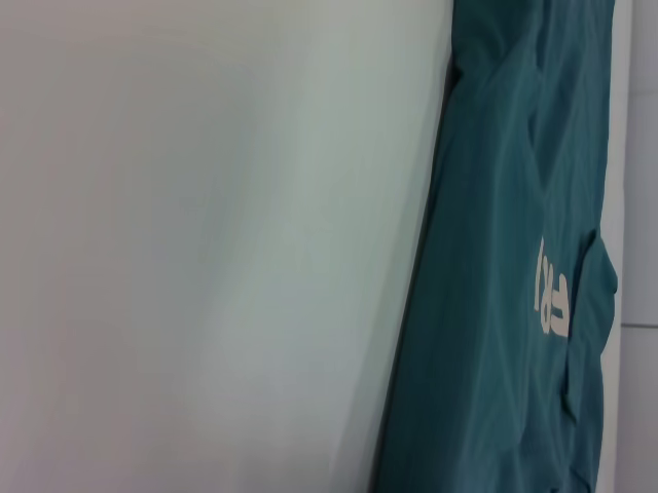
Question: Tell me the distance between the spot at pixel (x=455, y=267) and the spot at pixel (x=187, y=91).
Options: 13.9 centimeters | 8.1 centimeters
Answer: 13.9 centimeters

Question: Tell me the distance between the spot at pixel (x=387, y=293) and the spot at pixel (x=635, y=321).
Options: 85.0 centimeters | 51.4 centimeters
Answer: 85.0 centimeters

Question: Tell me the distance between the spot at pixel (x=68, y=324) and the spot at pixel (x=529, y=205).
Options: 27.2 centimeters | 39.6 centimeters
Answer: 27.2 centimeters

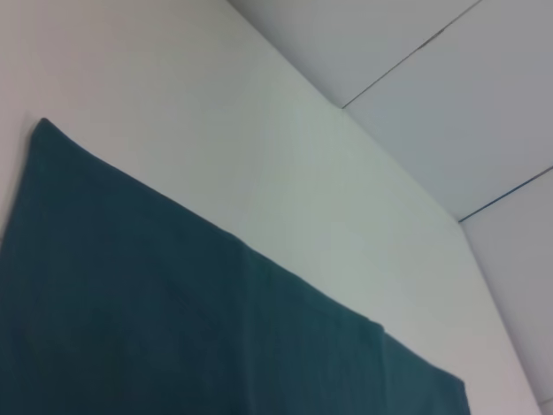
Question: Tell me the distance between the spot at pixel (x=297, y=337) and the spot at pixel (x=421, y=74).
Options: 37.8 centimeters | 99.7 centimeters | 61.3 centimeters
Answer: 61.3 centimeters

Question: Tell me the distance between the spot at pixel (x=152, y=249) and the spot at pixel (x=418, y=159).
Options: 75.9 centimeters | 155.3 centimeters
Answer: 75.9 centimeters

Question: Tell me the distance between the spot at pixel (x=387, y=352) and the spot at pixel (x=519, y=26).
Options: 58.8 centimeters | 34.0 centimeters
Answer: 58.8 centimeters

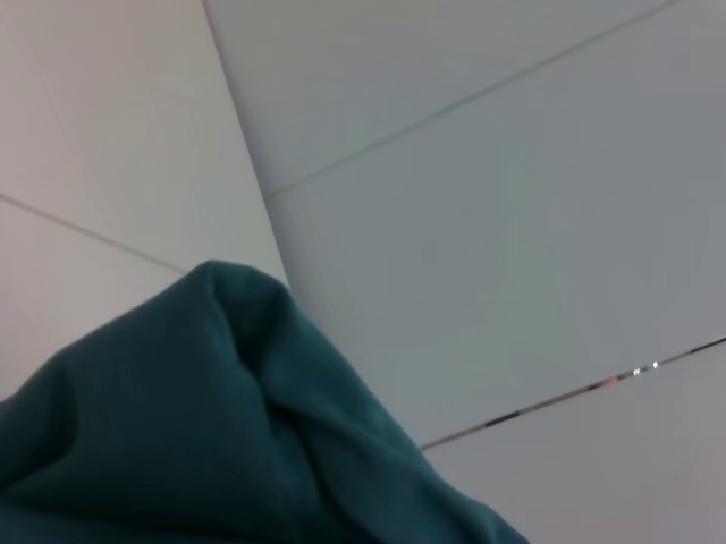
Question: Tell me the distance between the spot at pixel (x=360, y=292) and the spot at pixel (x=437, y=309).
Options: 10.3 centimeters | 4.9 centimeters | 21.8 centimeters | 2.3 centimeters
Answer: 10.3 centimeters

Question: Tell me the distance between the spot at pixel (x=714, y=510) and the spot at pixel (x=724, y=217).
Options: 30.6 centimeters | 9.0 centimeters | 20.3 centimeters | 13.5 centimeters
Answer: 30.6 centimeters

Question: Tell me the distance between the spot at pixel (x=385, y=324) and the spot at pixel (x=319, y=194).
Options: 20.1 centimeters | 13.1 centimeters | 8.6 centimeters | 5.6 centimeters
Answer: 20.1 centimeters

